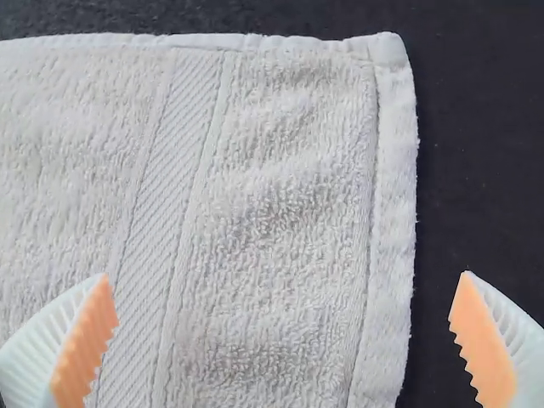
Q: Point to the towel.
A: (272,195)
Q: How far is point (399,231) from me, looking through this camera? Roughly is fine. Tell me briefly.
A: It's 0.14 m away.
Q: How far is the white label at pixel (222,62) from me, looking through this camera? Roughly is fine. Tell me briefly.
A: I can't see the white label here.
